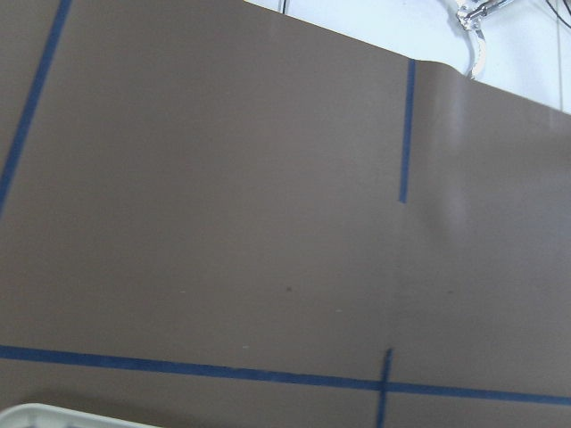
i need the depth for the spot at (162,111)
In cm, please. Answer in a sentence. In camera coordinates, the spot at (162,111) has a depth of 42.3cm.
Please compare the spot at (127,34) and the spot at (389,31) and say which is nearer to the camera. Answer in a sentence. Between the spot at (127,34) and the spot at (389,31), the one more in the foreground is the spot at (127,34).
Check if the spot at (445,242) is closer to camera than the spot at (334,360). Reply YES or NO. NO.
